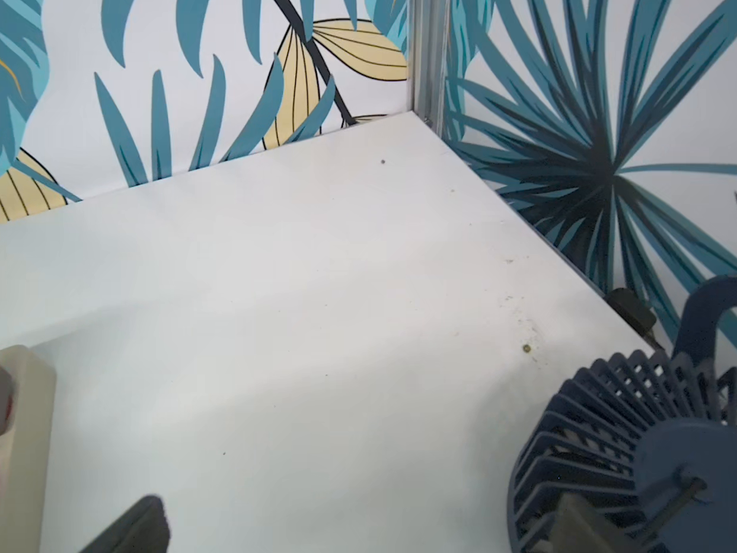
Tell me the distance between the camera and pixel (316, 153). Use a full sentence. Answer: Relative to the camera, pixel (316, 153) sits at a depth of 0.442 meters.
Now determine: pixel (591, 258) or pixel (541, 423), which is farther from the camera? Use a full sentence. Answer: When pixel (591, 258) and pixel (541, 423) are compared by camera distance, the farther is pixel (591, 258).
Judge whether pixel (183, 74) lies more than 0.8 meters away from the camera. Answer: No.
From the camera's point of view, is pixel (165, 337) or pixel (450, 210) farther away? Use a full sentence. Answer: Given pixel (450, 210) and pixel (165, 337), the farther one from the lens is pixel (450, 210).
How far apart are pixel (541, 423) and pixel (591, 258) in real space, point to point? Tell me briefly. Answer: Going straight from pixel (541, 423) to pixel (591, 258) covers 0.230 meters.
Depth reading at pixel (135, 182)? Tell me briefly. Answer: The picture puts pixel (135, 182) at a depth of 0.454 meters.
